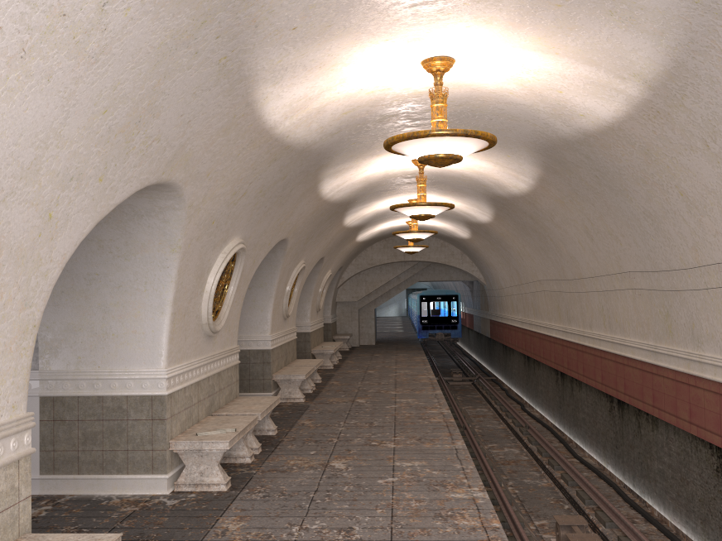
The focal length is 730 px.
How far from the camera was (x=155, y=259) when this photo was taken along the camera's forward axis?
23.1 ft

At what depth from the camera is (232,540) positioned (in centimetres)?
582

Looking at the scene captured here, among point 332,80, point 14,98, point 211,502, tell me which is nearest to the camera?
point 14,98

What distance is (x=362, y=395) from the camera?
14.0 meters

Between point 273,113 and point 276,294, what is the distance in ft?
23.3

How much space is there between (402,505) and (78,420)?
131 inches

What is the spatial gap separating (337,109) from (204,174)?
170 centimetres

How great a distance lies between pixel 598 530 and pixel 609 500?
1.08 meters

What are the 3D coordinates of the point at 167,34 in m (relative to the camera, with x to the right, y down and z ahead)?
(-1.08, -1.32, 4.11)

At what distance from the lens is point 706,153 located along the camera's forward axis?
609 cm

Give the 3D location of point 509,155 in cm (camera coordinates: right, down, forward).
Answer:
(202, -157, 999)

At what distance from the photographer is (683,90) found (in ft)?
18.2

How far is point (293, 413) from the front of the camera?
12076 mm

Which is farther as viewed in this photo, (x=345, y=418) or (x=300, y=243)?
(x=300, y=243)

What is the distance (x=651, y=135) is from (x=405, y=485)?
13.4 feet

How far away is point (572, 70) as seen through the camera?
246 inches

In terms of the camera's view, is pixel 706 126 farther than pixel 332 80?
No

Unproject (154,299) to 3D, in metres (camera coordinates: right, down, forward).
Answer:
(-2.04, 0.29, 7.24)

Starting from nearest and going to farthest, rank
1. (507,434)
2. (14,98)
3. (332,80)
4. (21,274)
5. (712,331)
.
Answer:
(14,98), (21,274), (332,80), (712,331), (507,434)

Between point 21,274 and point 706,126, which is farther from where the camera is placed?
point 706,126

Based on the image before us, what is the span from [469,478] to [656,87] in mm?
4229

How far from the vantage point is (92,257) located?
7.04 metres

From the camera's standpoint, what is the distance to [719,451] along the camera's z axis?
7.81 meters
